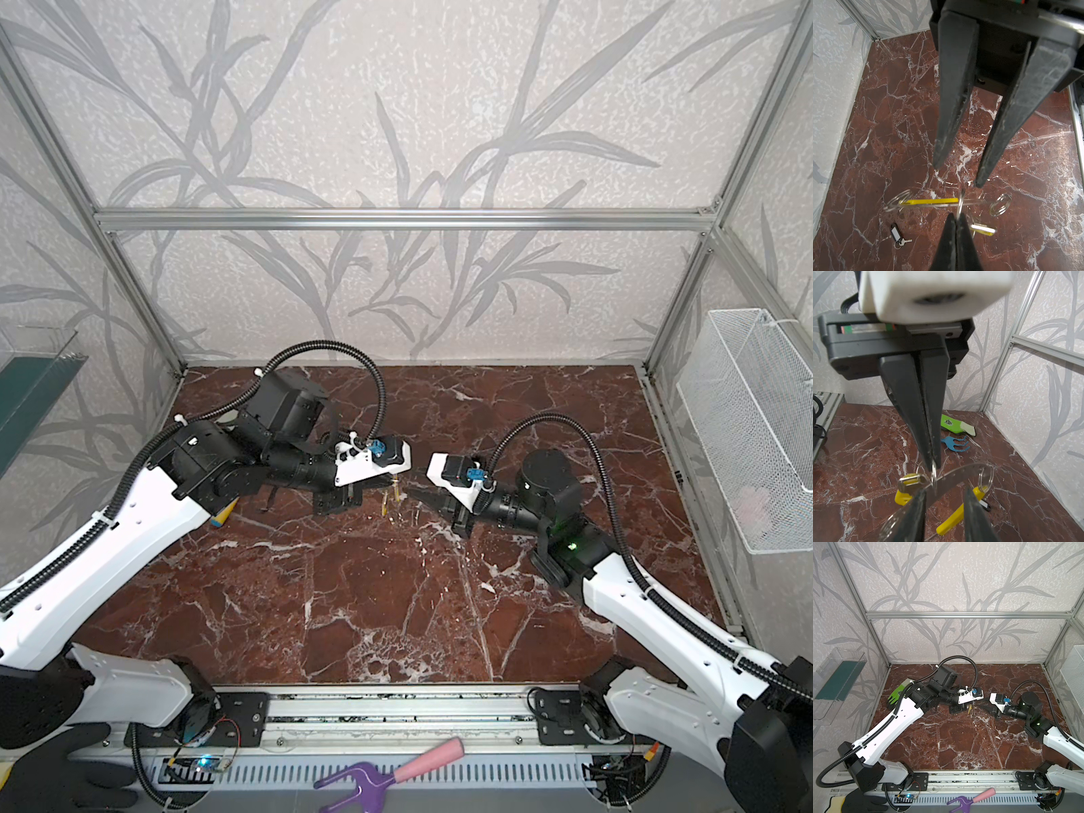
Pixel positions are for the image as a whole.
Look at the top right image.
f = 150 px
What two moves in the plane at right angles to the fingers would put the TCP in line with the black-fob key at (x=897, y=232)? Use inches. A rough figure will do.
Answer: Left: 6 inches; down: 12 inches.
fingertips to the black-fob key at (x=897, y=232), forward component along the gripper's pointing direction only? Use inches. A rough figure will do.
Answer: 7 inches.
